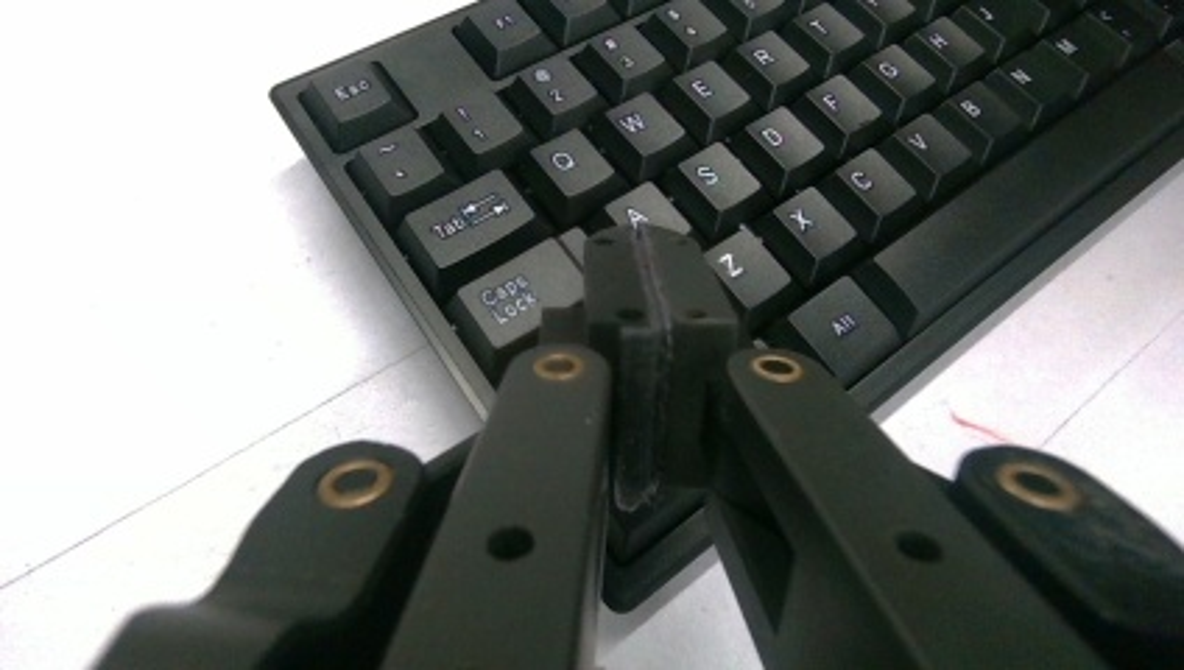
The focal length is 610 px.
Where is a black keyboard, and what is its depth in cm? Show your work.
Pixel: (886, 146)
Edge pixels: (342, 205), (1121, 205)
Span in the image = 1121 - 342 = 779 px
Physical span ~ 17.1 cm
Depth = focal length * physical span / span in the image = 610 * 17.1 / 779 = 13.4 cm
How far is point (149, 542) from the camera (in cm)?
10.6
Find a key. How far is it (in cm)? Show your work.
Pixel: (478, 227)
Edge pixels: (415, 265), (521, 197)
Span in the image = sqrt((521 - 415)**2 + (265 - 197)**2) = 126 px
Physical span ~ 2.4 cm
Depth = focal length * physical span / span in the image = 610 * 2.4 / 126 = 11.6 cm
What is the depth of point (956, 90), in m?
0.146
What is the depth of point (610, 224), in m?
0.119
